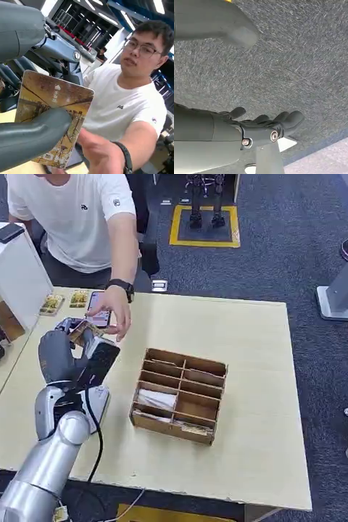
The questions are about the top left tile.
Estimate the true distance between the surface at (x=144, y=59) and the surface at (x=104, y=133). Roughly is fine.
36 cm
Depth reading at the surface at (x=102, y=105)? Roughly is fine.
75 cm
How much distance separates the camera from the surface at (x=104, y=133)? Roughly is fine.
72 cm
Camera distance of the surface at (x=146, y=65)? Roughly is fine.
63 cm
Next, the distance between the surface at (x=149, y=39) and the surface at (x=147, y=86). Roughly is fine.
21 cm
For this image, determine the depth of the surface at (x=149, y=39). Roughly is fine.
58 cm
